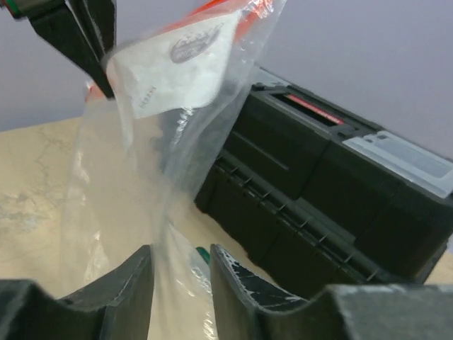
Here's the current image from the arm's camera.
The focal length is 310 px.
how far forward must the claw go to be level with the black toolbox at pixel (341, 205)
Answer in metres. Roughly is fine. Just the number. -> 0.13
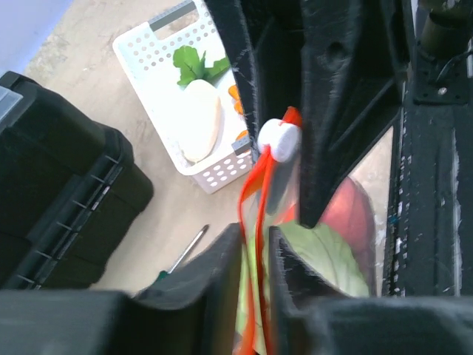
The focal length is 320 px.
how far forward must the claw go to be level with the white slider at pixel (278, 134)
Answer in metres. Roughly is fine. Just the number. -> 0.02
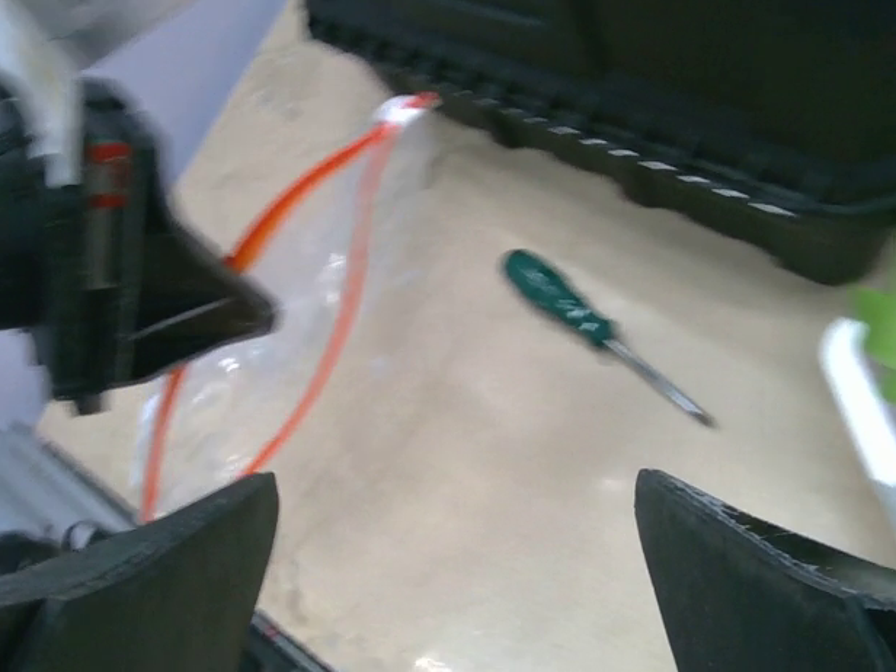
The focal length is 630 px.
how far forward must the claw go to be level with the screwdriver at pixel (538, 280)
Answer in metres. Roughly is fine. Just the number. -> 0.22
